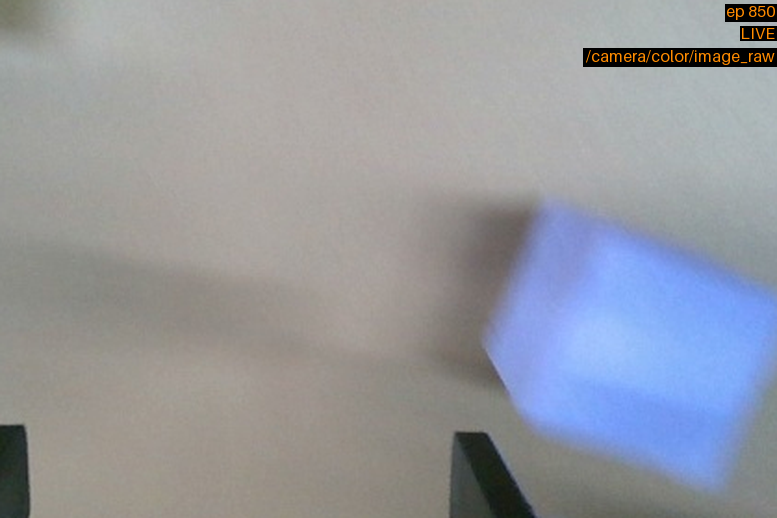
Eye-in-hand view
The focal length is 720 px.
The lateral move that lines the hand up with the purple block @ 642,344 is 11.4 centimetres right.
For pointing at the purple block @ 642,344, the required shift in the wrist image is up.
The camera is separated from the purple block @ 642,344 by 20.9 centimetres.
